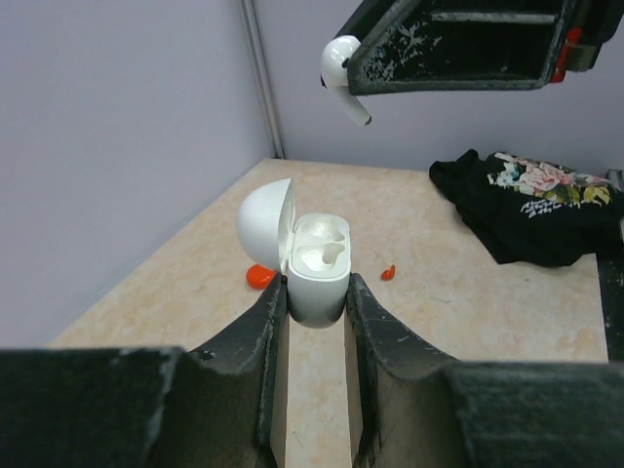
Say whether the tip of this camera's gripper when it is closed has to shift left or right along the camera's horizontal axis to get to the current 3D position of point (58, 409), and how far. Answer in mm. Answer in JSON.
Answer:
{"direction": "left", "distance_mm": 23}

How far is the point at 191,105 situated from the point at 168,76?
7.3 cm

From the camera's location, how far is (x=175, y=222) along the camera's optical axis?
30.03 inches

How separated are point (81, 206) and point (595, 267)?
2.503 ft

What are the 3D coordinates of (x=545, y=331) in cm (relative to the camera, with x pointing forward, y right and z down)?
(45.7, 27.7, 11.7)

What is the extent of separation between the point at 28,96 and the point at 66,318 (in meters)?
0.328

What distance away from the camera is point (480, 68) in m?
0.145

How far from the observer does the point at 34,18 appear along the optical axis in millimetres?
491

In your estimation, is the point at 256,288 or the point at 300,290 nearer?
the point at 300,290

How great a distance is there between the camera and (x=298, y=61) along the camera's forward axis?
850mm

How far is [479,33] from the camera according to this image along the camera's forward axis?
137mm

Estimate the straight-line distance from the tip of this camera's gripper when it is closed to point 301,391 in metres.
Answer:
0.334

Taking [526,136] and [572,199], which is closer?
[572,199]

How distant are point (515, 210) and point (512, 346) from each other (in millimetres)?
215

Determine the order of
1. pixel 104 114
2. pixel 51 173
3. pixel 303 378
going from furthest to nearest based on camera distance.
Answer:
pixel 104 114
pixel 51 173
pixel 303 378

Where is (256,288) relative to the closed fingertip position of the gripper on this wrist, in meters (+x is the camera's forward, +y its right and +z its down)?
(0.439, -0.094, 0.063)

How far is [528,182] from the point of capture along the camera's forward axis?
2.000 feet

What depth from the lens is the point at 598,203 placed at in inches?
21.20

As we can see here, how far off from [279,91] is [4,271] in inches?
25.94

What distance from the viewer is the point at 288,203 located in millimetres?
131

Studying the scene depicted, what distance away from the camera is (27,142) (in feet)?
1.671

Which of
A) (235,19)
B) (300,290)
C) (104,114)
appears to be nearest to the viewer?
(300,290)

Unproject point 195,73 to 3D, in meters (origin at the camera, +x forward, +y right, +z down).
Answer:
(0.742, -0.238, -0.316)

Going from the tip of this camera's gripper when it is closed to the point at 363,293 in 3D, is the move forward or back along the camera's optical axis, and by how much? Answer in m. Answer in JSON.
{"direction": "back", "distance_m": 0.029}

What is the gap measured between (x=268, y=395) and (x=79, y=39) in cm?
65.1

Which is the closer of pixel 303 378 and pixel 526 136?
pixel 303 378

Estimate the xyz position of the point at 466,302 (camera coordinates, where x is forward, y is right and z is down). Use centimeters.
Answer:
(51.0, 20.1, 9.2)
